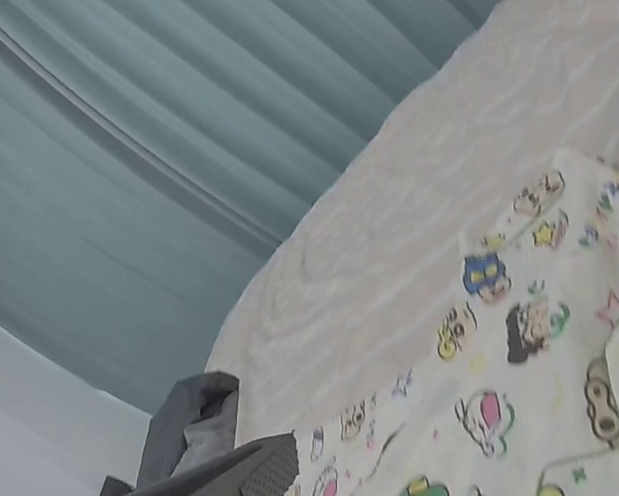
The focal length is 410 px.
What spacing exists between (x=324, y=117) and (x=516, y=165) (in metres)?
1.23

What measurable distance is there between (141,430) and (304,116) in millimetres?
2149

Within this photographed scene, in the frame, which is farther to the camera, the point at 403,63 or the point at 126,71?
the point at 126,71

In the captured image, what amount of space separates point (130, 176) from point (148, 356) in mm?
1032

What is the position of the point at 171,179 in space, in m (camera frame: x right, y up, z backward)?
(-0.567, 0.265, -1.753)

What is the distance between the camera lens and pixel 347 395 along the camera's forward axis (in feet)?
1.46

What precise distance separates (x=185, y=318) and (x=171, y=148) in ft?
2.79

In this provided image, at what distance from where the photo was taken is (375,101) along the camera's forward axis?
58.31 inches

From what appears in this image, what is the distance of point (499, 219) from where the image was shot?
1.144 feet

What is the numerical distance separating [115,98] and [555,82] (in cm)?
166.6

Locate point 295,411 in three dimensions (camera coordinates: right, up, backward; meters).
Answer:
(-0.028, -0.217, -0.560)

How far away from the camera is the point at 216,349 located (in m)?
1.52

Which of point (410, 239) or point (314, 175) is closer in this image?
point (410, 239)

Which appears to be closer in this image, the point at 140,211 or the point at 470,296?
the point at 470,296

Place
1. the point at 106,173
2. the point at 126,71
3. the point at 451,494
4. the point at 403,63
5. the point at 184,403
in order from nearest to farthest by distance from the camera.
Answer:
the point at 451,494 → the point at 184,403 → the point at 403,63 → the point at 126,71 → the point at 106,173

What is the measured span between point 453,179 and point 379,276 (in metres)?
0.16

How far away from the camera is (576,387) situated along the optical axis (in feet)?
0.57

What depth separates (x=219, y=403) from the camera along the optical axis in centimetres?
81.2

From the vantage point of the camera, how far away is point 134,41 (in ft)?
4.98

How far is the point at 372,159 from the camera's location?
105.8 centimetres

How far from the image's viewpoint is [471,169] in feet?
1.60

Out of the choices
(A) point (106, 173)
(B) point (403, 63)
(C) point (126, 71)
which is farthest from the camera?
(A) point (106, 173)

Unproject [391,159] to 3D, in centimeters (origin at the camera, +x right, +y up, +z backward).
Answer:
(17.1, 19.2, -89.0)
